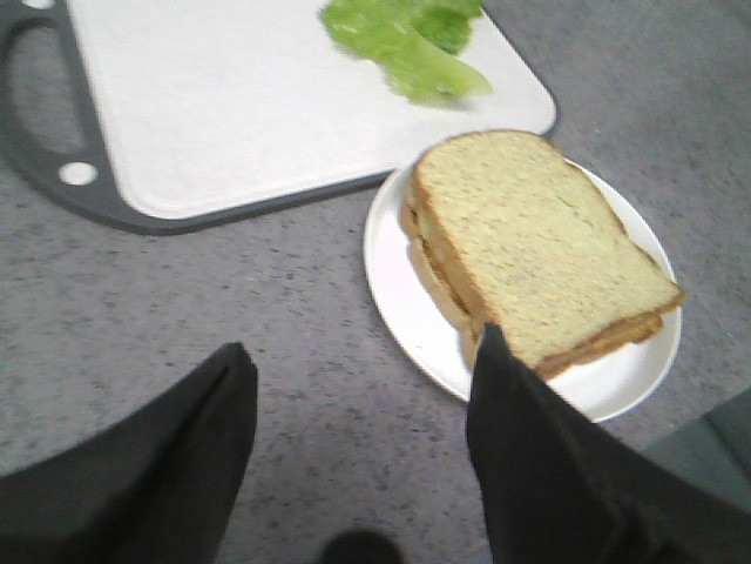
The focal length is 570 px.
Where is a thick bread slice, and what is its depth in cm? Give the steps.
Location: (520, 247)
Endpoints: (427, 151), (600, 355)
Apparent size = √((600 − 427)² + (355 − 151)²) = 267 px
Physical size ≈ 14.2 cm
Depth = focal length × physical size ÷ apparent size = 570 × 14.2 ÷ 267 = 30.3 cm
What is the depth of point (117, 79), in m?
0.347
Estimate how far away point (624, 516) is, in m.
0.067
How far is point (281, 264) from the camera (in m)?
0.309
